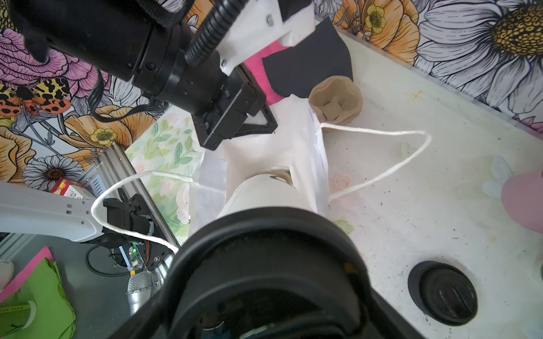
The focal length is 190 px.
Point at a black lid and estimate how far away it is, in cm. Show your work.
Pixel: (442, 290)
Opposite edges: (429, 315), (457, 268)
Span in pixels = sqrt((457 - 429)^2 + (315 - 268)^2) = 55 px
Actual span ≈ 8.8 cm
Depth = focal length * actual span / span in pixels = 190 * 8.8 / 55 = 30.4 cm
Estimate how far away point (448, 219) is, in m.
0.371
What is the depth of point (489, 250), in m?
0.344
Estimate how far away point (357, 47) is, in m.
0.529
